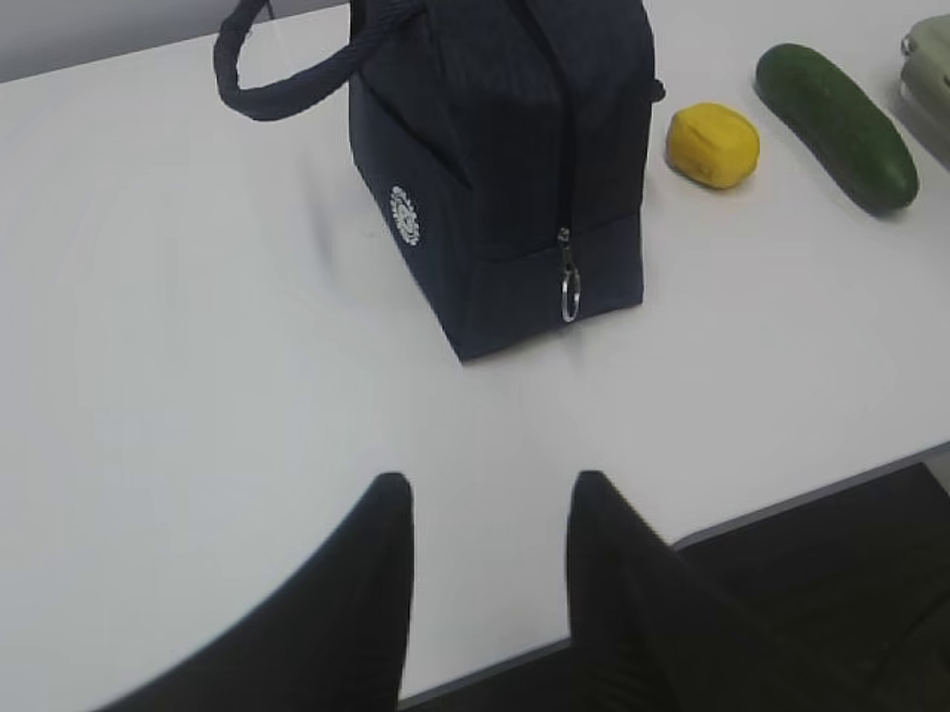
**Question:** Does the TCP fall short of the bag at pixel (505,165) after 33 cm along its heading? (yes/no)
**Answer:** no

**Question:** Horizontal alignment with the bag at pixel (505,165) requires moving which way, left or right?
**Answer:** right

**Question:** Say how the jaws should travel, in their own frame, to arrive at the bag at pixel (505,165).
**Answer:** right: 1.0 cm, up: 2.4 cm, forward: 25.9 cm

